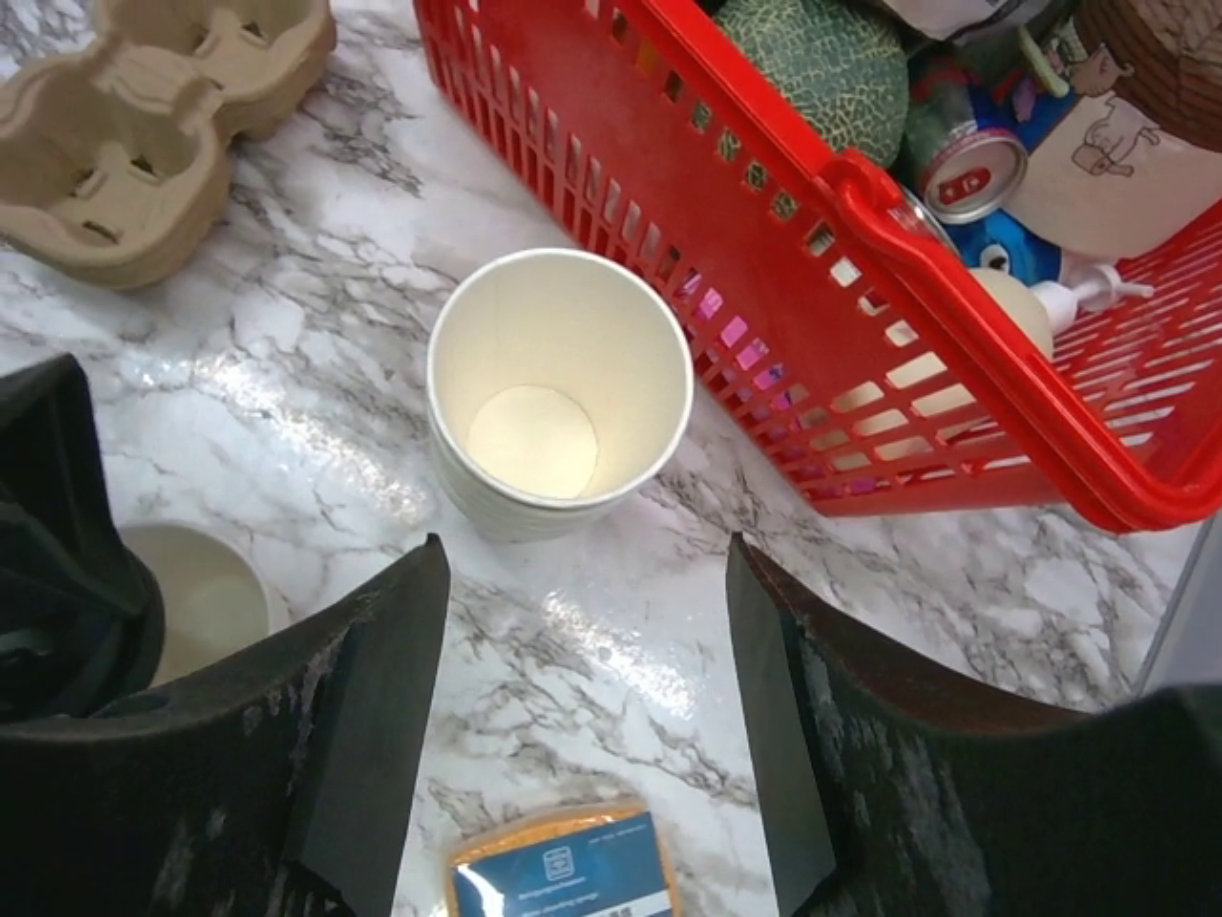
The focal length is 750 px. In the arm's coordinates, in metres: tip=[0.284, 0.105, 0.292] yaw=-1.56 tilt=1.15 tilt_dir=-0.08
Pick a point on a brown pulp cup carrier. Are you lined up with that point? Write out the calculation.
Brown pulp cup carrier: at (117, 132)
Where the gripper would land if it went straight down: (510, 631)
Error right in the picture: about -0.221 m
Error up in the picture: about 0.262 m
Picture right, in the arm's axes = (cos(yaw), sin(yaw)) = (cos(-1.56), sin(-1.56)) = (0.011, -1.000)
Picture up, in the arm's axes = (-sin(yaw), cos(yaw)) = (1.000, 0.011)
Move = error right * picture right + error up * picture up = -0.221 * (0.011, -1.000) + 0.262 * (1.000, 0.011) = (0.260, 0.224) m
Goal = tip + move = (0.284, 0.105) + (0.260, 0.224) = (0.544, 0.329) m
Distance to move = sqrt(0.260^2 + 0.224^2) = 0.343 m
Lined up (within 0.02 m)? 0.343 >= 0.02, so no
